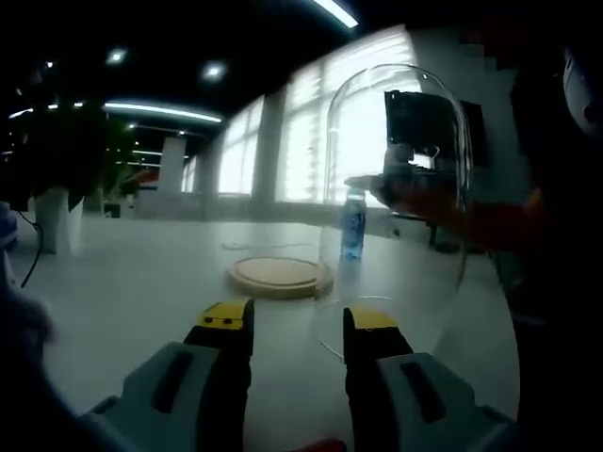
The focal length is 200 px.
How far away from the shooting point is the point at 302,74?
2116mm

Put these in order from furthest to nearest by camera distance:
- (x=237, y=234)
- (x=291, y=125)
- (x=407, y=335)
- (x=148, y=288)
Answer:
1. (x=291, y=125)
2. (x=237, y=234)
3. (x=148, y=288)
4. (x=407, y=335)

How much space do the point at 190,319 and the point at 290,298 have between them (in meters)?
0.14

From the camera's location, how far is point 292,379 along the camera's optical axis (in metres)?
0.11

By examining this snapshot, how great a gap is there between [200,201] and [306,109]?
1.66 m

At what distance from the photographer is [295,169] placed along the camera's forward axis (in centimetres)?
219.0

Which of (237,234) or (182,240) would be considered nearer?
(182,240)

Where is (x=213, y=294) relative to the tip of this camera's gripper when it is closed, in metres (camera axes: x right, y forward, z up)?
(-0.126, 0.116, -0.053)

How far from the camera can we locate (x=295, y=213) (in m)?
2.18

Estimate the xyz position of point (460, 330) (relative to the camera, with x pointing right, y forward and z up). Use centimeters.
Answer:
(17.8, 15.1, -12.9)

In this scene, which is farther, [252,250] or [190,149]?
[190,149]

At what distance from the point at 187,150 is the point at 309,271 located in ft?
16.96

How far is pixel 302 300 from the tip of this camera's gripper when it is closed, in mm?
145

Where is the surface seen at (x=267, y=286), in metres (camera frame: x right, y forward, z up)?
(-0.053, 0.257, -0.091)

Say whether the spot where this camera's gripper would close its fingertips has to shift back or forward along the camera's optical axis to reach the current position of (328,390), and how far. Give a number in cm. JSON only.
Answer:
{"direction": "back", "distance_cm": 2.3}

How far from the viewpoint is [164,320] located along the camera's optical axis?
0.489 ft

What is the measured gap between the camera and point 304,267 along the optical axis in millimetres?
356

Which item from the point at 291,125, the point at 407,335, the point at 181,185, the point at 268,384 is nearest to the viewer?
the point at 268,384

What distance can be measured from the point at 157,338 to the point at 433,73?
186.3 cm

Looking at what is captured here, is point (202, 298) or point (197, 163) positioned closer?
point (202, 298)

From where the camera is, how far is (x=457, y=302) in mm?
224

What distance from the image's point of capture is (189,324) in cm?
15.8

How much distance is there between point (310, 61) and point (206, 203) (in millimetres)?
2260

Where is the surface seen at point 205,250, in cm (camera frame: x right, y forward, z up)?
(-26.6, 47.7, -8.1)

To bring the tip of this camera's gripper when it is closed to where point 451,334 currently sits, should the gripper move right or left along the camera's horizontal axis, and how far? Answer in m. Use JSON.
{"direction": "right", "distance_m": 0.163}

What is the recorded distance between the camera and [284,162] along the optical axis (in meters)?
2.35

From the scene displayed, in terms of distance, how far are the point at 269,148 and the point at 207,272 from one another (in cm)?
255.4
